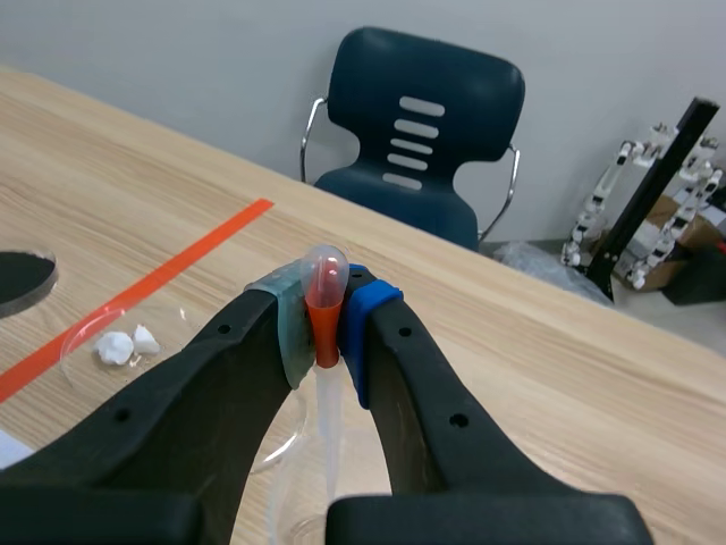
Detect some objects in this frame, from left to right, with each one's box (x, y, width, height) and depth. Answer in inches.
orange tape strip: [0, 199, 273, 204]; 12.0 in
clear petri dish: [0, 240, 58, 78]; 14.4 in
clear petri dish: [60, 301, 140, 103]; 12.1 in
white chunk: [94, 332, 40, 34]; 12.4 in
white chunk: [133, 325, 28, 29]; 12.9 in
clear petri dish: [251, 391, 56, 84]; 12.2 in
clear petri dish: [267, 428, 123, 117]; 10.8 in
dark blue chair: [301, 27, 224, 223]; 42.8 in
clear plastic bag: [493, 242, 120, 65]; 68.4 in
cardboard box: [614, 195, 110, 97]; 68.5 in

